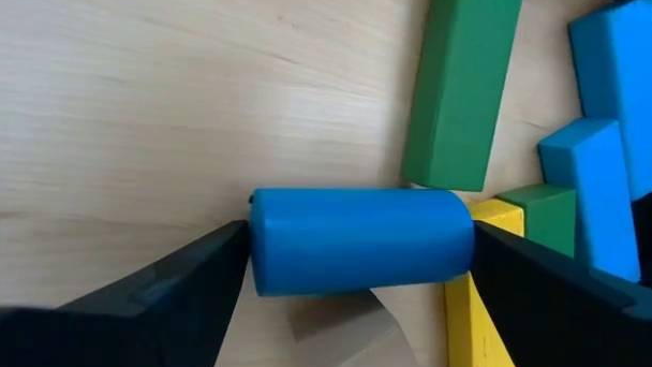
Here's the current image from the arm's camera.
Tell me whether pixel (373, 127) is closer to the camera than pixel (289, 226).

no

In three-dimensional space, how far apart are the blue cylinder @ (359, 241) and the long green bar @ (461, 84) (centimetres)? Digits only.

5.7

Quick one: depth of the blue cylinder @ (359, 241) (centimetres)? Digits only.

9.1

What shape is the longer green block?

A long rectangular block

which one closer to camera, the long green bar @ (461, 84) or pixel (647, 171)?

long green bar @ (461, 84)

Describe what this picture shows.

A black two-fingered gripper holds a blue rounded block above a light wooden surface, with green, yellow, blue and greyish blocks around it.

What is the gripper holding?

A blue rounded block

